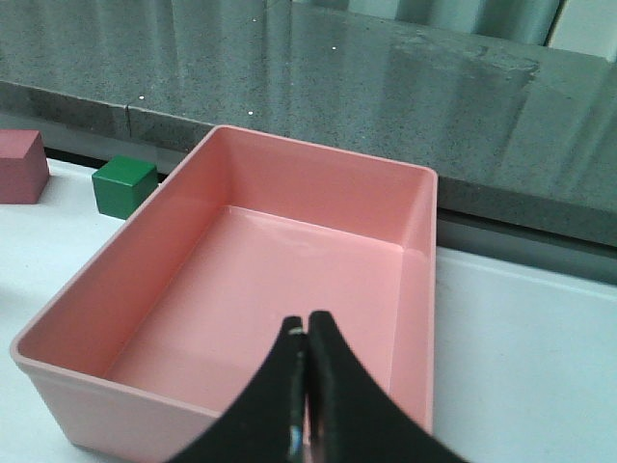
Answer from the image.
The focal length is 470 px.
<question>The point at (x=275, y=258): less than 8 inches from camera? Reply YES or NO.</question>
<answer>NO</answer>
<question>What's the distance to the point at (x=485, y=285) from the camera position, in inches? Just the number.</question>
<answer>20.2</answer>
<question>Need depth of the point at (x=480, y=135) from the camera. [inches] Just the number.</question>
<answer>23.5</answer>
<question>The point at (x=486, y=311) is how far from the camera, in inches? Just the number.</question>
<answer>19.1</answer>
<question>How far off is the point at (x=88, y=358) from whoever took this picture, in inches? Just the number.</question>
<answer>13.6</answer>
